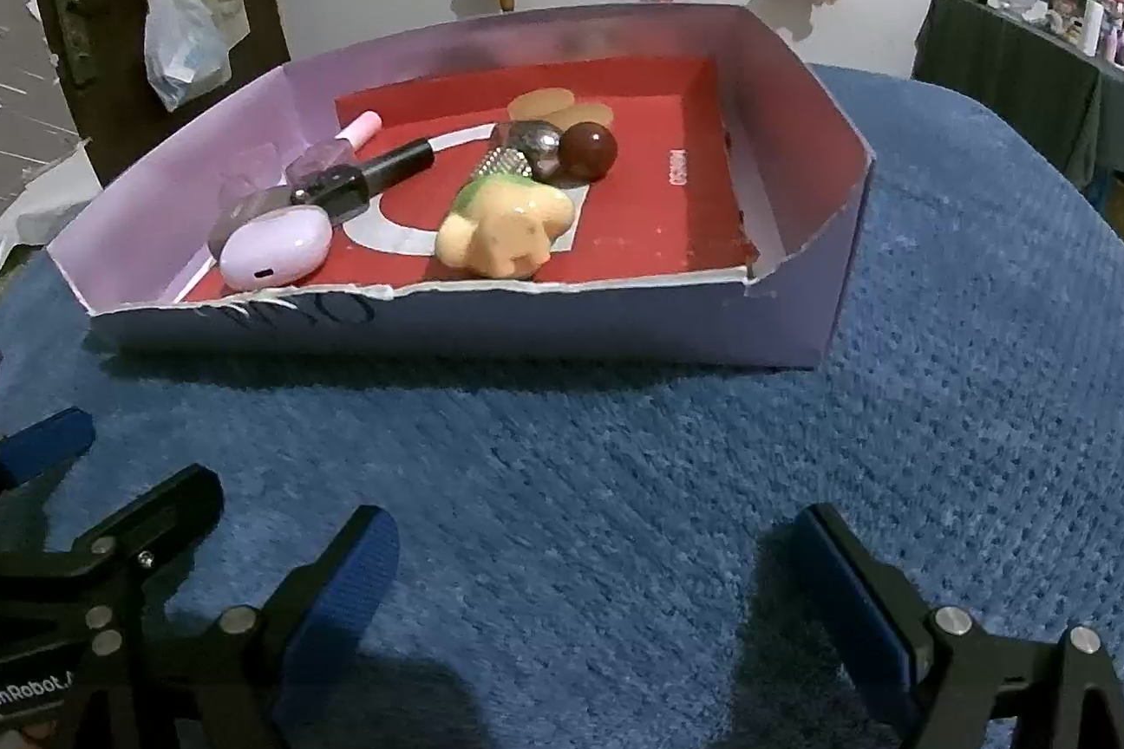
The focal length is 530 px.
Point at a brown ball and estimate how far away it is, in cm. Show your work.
Position in the image: (589, 147)
Edges: (560, 142), (615, 160)
Size in the image = √((615 − 560)² + (160 − 142)²) = 58 px
Actual size ≈ 2.6 cm
Depth = focal length × actual size / size in the image = 530 × 2.6 / 58 = 23.8 cm
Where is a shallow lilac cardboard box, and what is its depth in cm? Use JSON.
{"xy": [174, 206], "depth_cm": 22.3}
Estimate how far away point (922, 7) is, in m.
1.029
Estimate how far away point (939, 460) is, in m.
0.123
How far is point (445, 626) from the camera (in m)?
0.108
